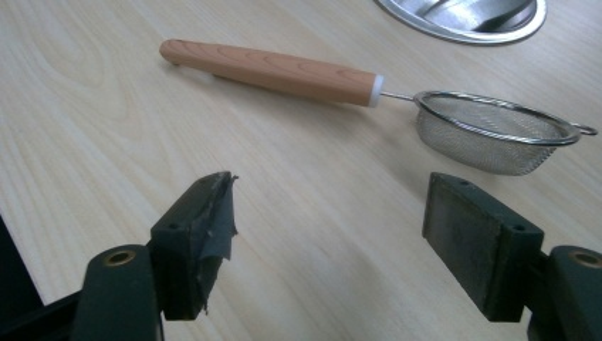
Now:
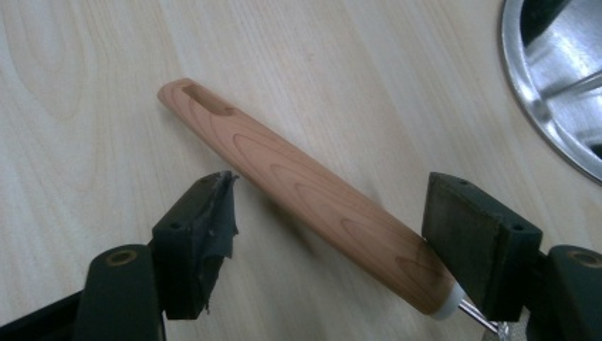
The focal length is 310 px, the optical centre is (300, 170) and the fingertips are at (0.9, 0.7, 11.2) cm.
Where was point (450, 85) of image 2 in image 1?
[345, 15]
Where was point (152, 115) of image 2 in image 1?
[157, 70]
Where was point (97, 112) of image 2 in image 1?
[118, 78]
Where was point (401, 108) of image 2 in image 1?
[319, 33]
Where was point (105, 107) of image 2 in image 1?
[123, 73]
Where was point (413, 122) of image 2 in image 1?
[330, 38]
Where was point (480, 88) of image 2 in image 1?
[364, 13]
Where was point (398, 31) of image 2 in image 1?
out of view
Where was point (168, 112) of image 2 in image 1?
[168, 64]
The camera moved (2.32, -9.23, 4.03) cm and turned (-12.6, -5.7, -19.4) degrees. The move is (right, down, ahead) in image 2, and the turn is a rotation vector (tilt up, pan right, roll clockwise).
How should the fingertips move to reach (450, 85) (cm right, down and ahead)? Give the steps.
In image 1: (345, 15)
Lens distortion: small
Corrected for the turn = (345, 15) rotated by (12.6, 5.7, 19.4) degrees = (457, -52)
Shift in y = -52 - 85 = -137 px
Pixels from centre = -52 - 170 = -222 px
Depth = (focal length * move down - pixels from centre * move ahead) / shift = (310 * (-9.23) - (-222) * 4.03) / (-137) = (-2861.3 - (-894.66)) / (-137) = -1966.64 / (-137) = 14.4 cm
Right of the camera = (x - centre x) * depth / focal length = (450 - 300) * 14.4 / 310 = 7.0 cm
Down from the camera = (y - centre y) * depth / focal length = (85 - 170) * 14.4 / 310 = -3.9 cm
Offset = (right, down, depth) - fingertips = (7.0, -3.9, 14.4) - (0.9, 0.7, 11.2) = (6.1, -4.6, 3.2) cm
If I closed now, would that point be between the fingertips? no
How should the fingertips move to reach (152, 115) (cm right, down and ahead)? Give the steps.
In image 1: (157, 70)
Lens distortion: small
Corrected for the turn = (157, 70) rotated by (12.6, 5.7, 19.4) degrees = (234, -48)
Shift in y = -48 - 115 = -163 px
Pixels from centre = -48 - 170 = -218 px
Depth = (focal length * move down - pixels from centre * move ahead) / shift = (310 * (-9.23) - (-218) * 4.03) / (-163) = (-2861.3 - (-878.54)) / (-163) = -1982.76 / (-163) = 12.2 cm
Right of the camera = (x - centre x) * depth / focal length = (152 - 300) * 12.2 / 310 = -5.8 cm
Down from the camera = (y - centre y) * depth / focal length = (115 - 170) * 12.2 / 310 = -2.2 cm
Offset = (right, down, depth) - fingertips = (-5.8, -2.2, 12.2) - (0.9, 0.7, 11.2) = (-6.7, -2.9, 1.0) cm
If I closed now, would that point be between the fingertips? no
